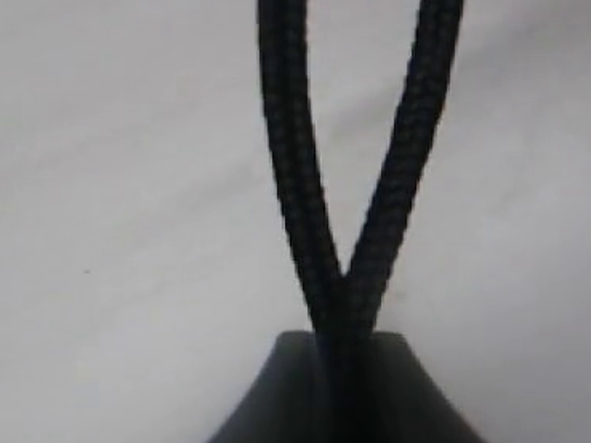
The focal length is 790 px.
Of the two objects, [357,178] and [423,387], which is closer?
[423,387]

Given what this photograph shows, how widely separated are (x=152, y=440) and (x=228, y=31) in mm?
98

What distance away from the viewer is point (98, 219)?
7.55 inches

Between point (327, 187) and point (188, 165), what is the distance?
0.03 m

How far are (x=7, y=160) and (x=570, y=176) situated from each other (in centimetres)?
13.4

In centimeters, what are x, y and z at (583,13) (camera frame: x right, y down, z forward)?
(6.9, -5.0, 18.5)

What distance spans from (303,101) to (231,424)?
5.0 cm

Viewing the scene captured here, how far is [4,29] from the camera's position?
0.20 m

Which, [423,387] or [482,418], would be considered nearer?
[423,387]

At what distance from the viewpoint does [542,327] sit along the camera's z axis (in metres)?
0.17

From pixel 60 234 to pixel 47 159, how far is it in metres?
0.02

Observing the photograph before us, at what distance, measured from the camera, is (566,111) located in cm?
18.2

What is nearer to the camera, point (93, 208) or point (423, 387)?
point (423, 387)

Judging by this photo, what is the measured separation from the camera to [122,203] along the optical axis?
0.19 m

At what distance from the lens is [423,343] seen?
0.18 meters

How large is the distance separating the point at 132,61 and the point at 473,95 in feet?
0.27

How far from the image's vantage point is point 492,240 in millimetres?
179

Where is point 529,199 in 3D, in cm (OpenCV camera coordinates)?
(5.4, -0.5, 17.9)

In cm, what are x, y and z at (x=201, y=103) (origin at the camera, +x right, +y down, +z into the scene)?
(-2.3, -2.9, 19.3)

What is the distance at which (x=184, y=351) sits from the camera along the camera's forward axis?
0.18 meters

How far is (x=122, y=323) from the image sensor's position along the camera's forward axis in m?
0.19
